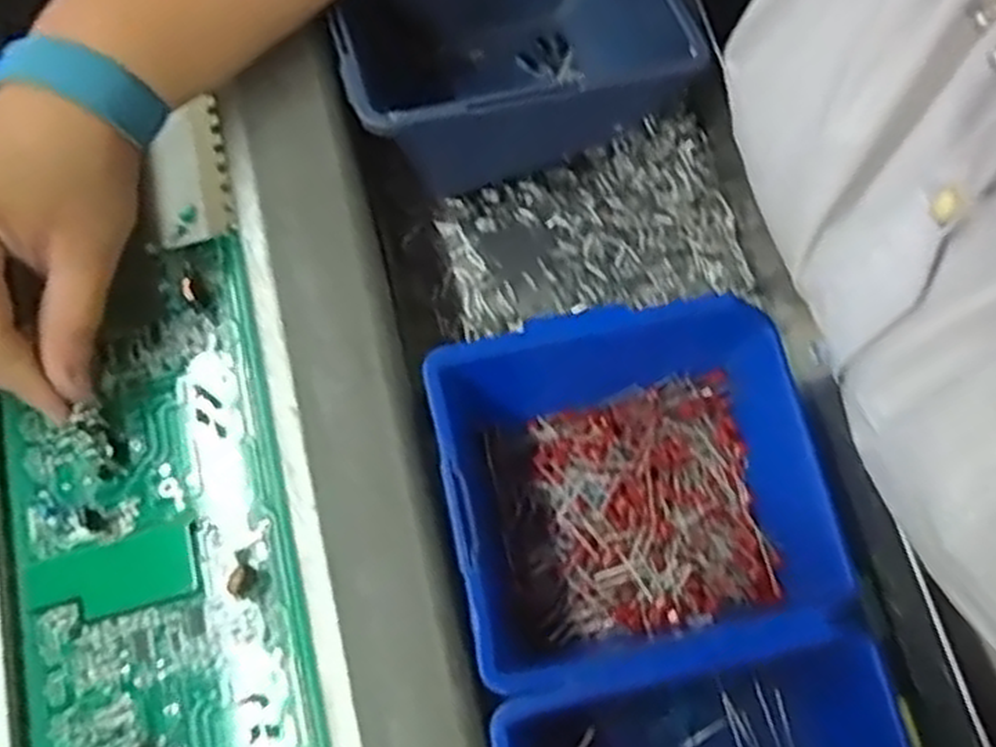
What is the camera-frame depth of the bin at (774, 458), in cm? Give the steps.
Edge pixels: (449, 524), (816, 450)
True size across the view ≈ 13.5 cm
Apparent size = sqrt((816 - 449)^2 + (524 - 450)^2) = 374 px
Focal length ≈ 860 px
Depth = focal length * true size / apparent size = 860 * 13.5 / 374 = 31.0 cm
